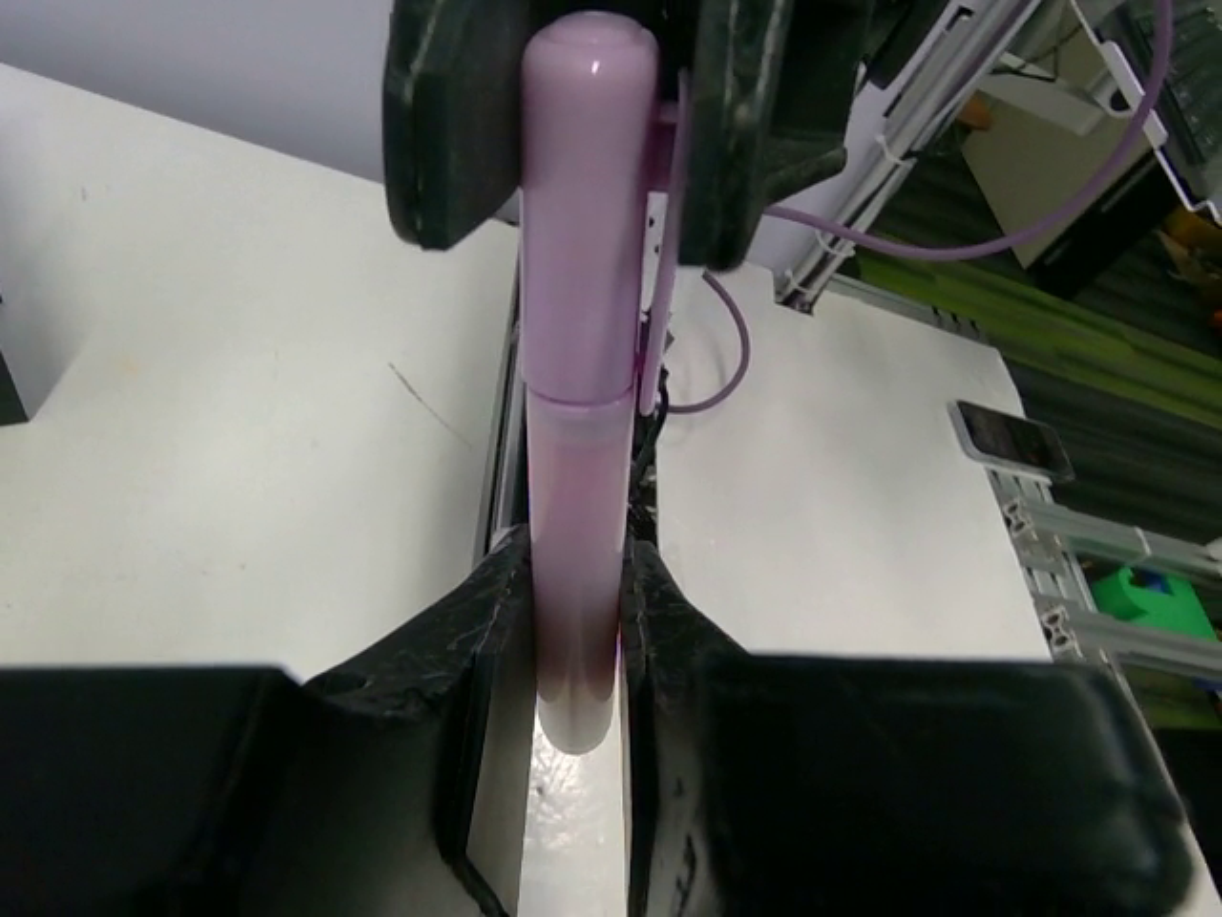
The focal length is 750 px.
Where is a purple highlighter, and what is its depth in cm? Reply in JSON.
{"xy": [592, 65], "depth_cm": 7.1}
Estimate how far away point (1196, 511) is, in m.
2.519
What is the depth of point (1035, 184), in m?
3.126
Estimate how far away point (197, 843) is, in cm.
3.0
